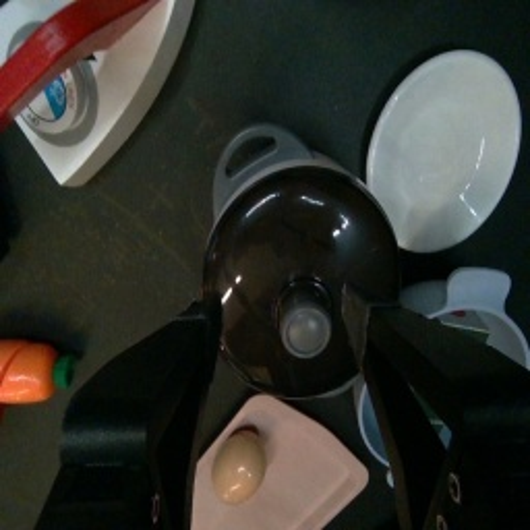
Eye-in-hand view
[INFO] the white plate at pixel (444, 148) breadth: 96 millimeters
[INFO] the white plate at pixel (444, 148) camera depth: 217 millimeters
